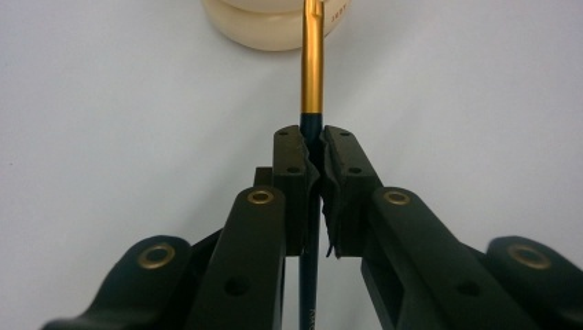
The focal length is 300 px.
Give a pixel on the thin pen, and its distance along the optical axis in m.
(312,76), 0.096 m
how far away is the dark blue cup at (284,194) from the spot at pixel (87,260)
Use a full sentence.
The camera can't see the dark blue cup from here.
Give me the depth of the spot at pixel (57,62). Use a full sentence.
The camera depth at the spot at pixel (57,62) is 0.208 m.
